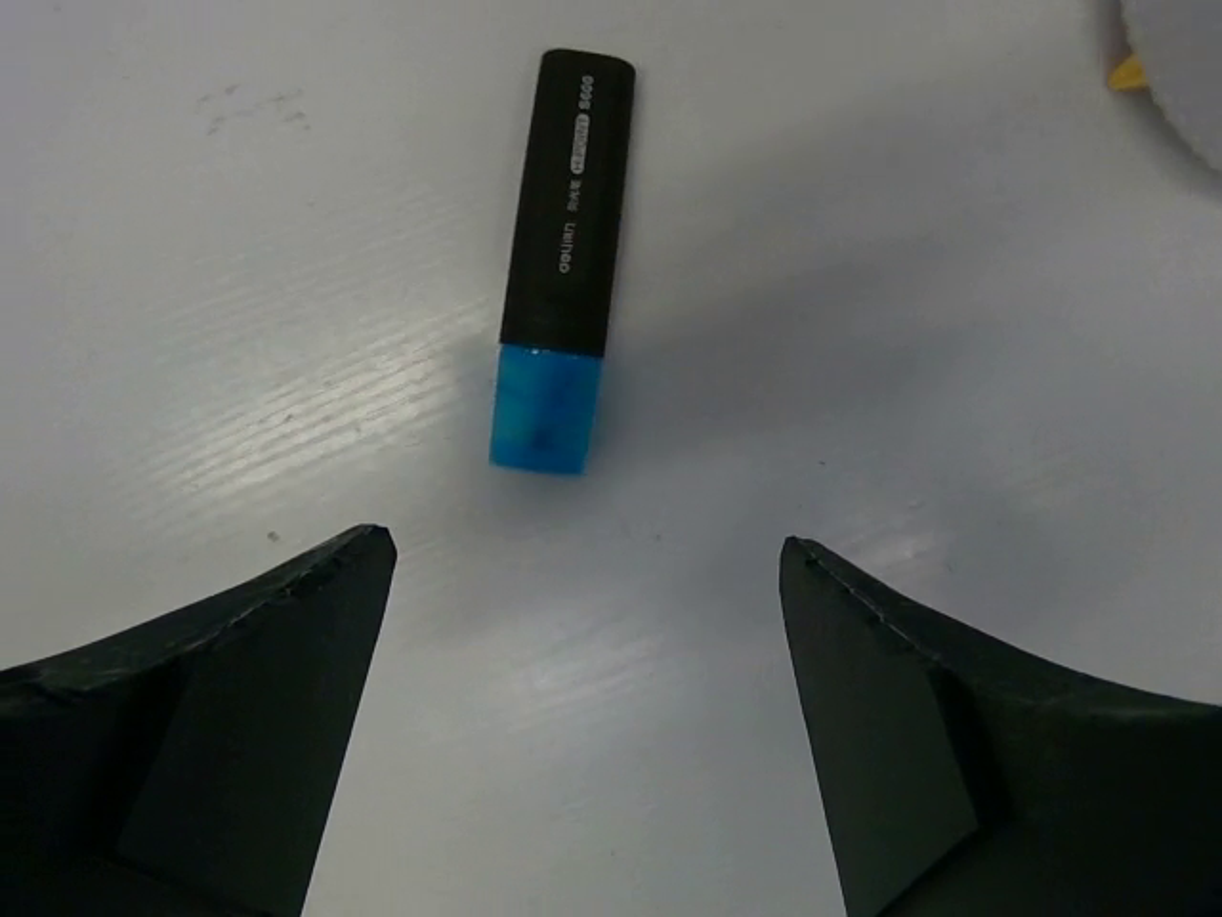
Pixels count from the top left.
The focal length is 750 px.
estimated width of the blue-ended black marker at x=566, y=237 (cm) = 2.6
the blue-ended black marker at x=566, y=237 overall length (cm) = 10.3
